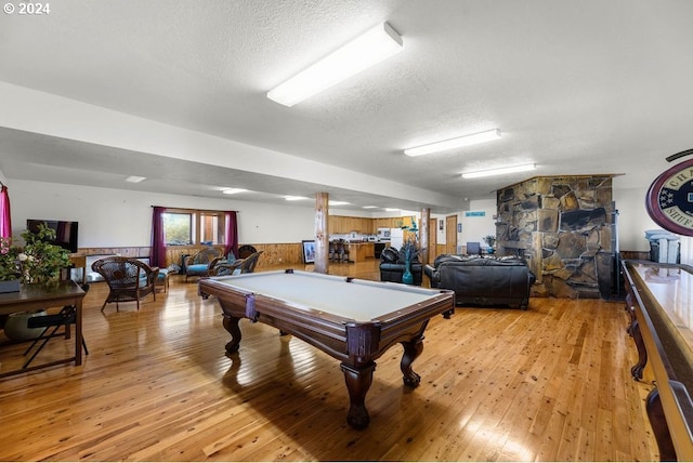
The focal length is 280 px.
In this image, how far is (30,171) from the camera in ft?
17.1

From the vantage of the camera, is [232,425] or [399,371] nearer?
[232,425]

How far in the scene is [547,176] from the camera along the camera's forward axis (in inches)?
215

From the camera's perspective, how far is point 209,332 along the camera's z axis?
11.8 ft

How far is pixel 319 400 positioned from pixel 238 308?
1.11 meters

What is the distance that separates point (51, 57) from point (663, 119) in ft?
16.3

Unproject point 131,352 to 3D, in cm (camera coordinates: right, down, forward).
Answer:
(-226, 127, 298)

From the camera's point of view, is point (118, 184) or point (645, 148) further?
point (118, 184)

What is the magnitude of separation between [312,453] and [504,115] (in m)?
3.09

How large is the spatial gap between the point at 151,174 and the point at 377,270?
261 inches

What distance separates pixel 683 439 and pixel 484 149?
12.0 feet

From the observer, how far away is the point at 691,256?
479 centimetres

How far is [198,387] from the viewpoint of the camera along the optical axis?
7.63 feet

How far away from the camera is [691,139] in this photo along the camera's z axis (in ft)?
10.5

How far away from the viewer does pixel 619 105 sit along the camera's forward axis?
244 cm

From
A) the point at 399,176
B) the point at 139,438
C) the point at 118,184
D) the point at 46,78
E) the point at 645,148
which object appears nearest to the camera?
the point at 139,438

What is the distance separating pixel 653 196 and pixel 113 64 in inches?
148

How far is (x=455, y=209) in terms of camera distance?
906 cm

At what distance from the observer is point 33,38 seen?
162 cm

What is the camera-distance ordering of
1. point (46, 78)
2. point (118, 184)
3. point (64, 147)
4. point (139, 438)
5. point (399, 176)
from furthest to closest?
point (118, 184) > point (399, 176) > point (64, 147) > point (46, 78) > point (139, 438)

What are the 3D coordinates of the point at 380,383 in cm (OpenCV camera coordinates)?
(29, 129, 241)

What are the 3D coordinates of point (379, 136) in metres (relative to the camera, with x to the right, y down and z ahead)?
(0.38, -1.10, 3.30)

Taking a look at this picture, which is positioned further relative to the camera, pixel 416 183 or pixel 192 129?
pixel 416 183
